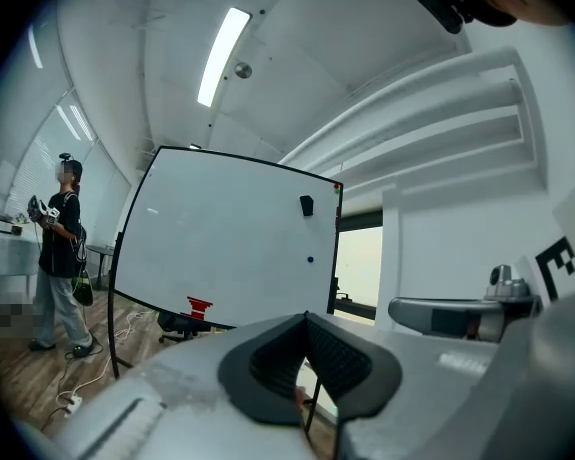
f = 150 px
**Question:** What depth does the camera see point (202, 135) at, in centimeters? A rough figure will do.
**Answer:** Around 257 centimeters.

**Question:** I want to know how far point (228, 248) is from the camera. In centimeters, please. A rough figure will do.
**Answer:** Roughly 72 centimeters from the viewpoint.

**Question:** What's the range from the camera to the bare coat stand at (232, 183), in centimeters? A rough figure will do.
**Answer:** I can't spot any bare coat stand.

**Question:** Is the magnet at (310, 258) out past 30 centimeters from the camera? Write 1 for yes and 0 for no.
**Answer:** 1

